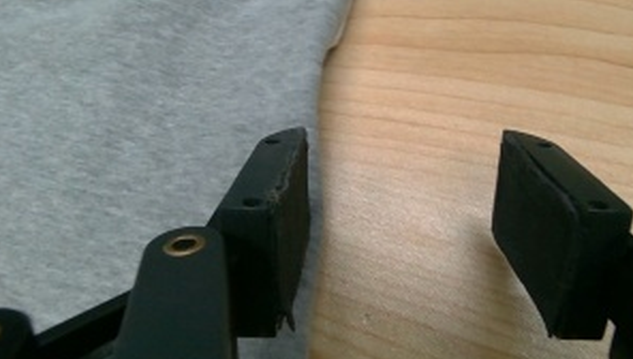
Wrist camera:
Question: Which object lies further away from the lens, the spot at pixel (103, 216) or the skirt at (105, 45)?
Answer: the skirt at (105, 45)

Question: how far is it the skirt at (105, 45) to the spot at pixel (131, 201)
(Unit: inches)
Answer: 2.5in

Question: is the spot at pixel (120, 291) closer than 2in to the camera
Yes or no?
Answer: no

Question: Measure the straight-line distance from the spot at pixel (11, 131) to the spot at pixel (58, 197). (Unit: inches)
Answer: 1.2in

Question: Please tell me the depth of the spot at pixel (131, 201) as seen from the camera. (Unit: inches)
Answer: 5.1in

